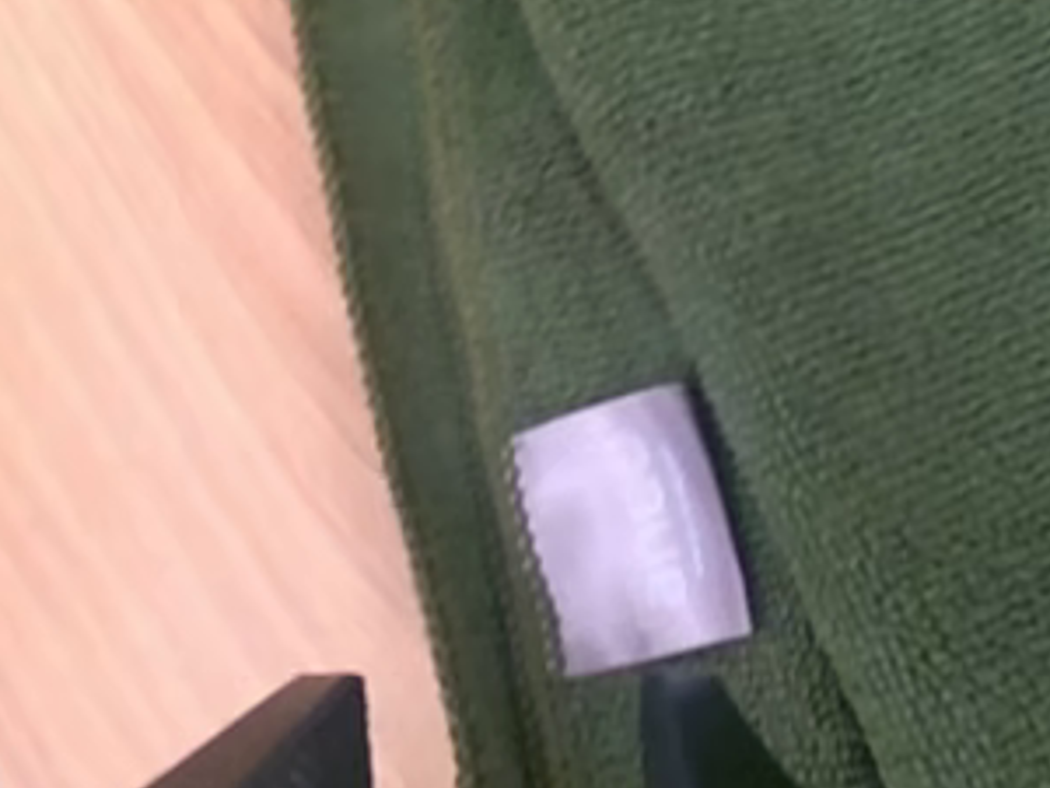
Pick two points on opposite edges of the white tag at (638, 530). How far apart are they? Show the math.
Physical span ≈ 2.4 cm
Edge pixels: (536, 559), (728, 505)
Span in the image = √((728 − 536)² + (559 − 505)²) = 199 px
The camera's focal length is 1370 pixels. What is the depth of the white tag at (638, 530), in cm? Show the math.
Depth = focal length × physical span ÷ span in the image = 1370 × 2.4 ÷ 199 = 16.5 cm
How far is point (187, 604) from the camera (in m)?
0.18
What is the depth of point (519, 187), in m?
0.17
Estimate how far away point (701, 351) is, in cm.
16.2
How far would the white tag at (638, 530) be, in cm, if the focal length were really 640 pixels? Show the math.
Depth = focal length × physical span ÷ span in the image = 640 × 2.4 ÷ 199 = 7.7 cm
